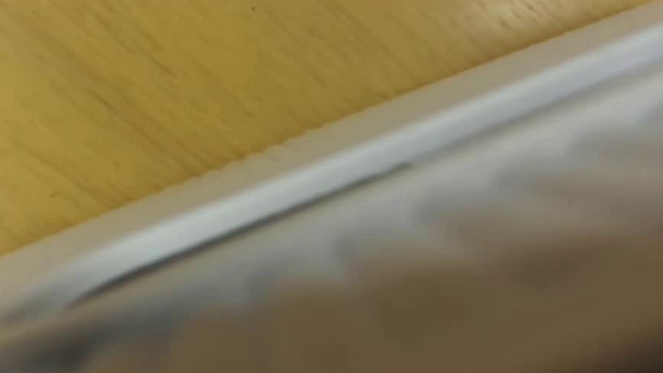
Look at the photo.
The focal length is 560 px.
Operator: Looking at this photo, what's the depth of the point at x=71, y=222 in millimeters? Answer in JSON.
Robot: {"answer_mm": 160}
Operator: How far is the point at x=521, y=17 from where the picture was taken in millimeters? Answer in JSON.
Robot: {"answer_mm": 181}
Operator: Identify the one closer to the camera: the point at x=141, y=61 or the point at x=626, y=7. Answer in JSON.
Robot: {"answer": "point at x=141, y=61"}
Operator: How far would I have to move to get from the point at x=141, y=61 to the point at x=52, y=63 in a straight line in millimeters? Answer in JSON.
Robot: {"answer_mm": 24}
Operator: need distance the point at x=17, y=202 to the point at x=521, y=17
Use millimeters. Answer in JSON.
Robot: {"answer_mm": 162}
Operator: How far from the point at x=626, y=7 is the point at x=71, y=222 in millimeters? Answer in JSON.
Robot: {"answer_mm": 187}
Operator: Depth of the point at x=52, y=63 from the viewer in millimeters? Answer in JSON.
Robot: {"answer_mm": 153}
